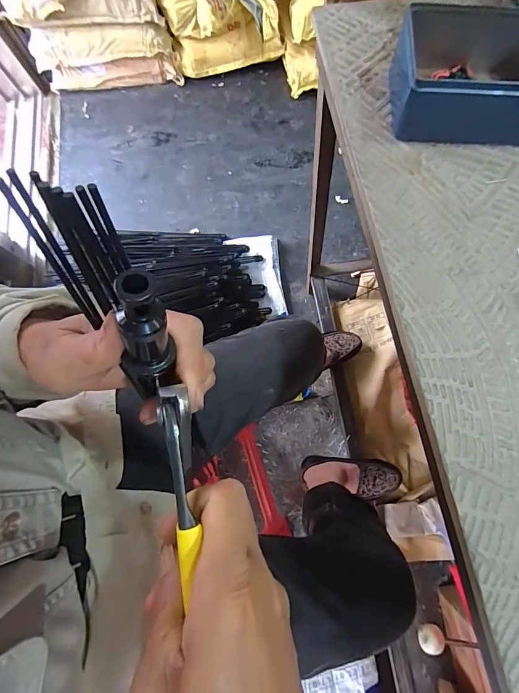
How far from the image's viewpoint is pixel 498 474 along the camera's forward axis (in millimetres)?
247

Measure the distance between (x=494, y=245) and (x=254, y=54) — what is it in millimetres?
1563

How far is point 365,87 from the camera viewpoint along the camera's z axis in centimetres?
33.8

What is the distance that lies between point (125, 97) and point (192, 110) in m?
0.30

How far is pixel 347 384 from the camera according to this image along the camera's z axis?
3.127 ft

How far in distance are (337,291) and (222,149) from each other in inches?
29.20

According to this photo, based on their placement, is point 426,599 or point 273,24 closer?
point 426,599

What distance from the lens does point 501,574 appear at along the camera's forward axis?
0.768 feet

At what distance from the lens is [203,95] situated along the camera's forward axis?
4.850 feet

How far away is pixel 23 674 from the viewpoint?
19.6 cm

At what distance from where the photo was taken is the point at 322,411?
3.469 ft

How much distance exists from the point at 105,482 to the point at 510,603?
0.33m

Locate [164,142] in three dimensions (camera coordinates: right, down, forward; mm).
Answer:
(-357, -809, 1417)

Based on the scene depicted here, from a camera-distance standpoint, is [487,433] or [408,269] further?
[408,269]

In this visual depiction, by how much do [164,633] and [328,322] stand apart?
0.86 m

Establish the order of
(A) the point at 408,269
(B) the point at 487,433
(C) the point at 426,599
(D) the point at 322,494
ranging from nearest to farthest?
(B) the point at 487,433, (A) the point at 408,269, (D) the point at 322,494, (C) the point at 426,599

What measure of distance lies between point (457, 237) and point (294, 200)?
1061 millimetres

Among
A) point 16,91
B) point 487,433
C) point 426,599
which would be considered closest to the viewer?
point 487,433

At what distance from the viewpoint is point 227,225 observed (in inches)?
49.15

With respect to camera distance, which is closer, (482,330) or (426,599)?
(482,330)

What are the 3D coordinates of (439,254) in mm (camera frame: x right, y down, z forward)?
(156, -80, 288)

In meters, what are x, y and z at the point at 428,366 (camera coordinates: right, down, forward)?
(0.133, 0.014, 0.268)

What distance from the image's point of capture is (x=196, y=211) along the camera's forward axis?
1284 mm
